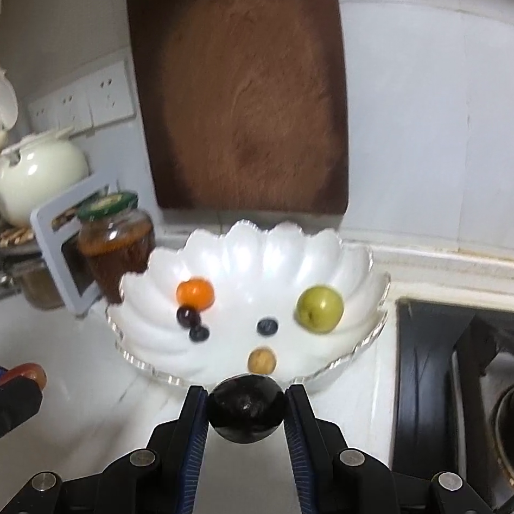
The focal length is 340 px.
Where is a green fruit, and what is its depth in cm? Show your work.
Location: (320, 309)
Endpoints: (309, 332), (330, 286)
Span in pixels = √((330 − 309)² + (332 − 286)²) = 51 px
Real span ≈ 5.1 cm
Depth = focal length × real span / span in pixels = 340 × 5.1 / 51 = 34.0 cm
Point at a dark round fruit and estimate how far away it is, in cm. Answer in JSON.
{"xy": [246, 413], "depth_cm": 10.8}
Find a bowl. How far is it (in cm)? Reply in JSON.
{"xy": [371, 278], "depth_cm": 33.3}
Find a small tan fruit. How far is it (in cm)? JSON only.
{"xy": [261, 361], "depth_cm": 29.7}
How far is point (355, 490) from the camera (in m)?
0.066
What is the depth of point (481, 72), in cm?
23.6
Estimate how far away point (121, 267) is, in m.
0.390
